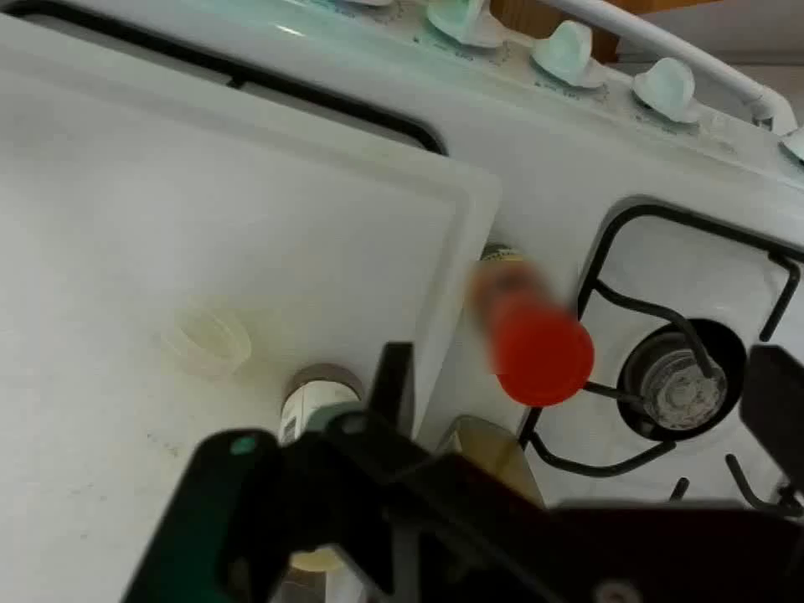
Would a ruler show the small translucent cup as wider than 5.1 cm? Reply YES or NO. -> NO.
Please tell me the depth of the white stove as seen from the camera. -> 34.3 cm.
